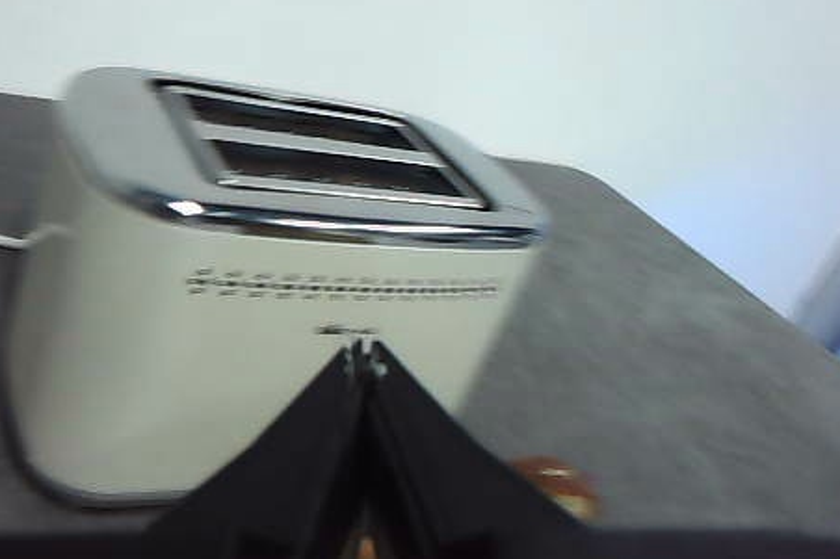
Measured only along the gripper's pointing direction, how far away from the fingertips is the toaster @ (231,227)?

203 millimeters

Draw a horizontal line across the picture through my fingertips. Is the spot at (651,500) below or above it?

Below

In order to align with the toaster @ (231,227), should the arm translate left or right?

Left

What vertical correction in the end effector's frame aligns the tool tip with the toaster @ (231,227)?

Down: 59 millimeters

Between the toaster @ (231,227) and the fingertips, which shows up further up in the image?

The toaster @ (231,227)

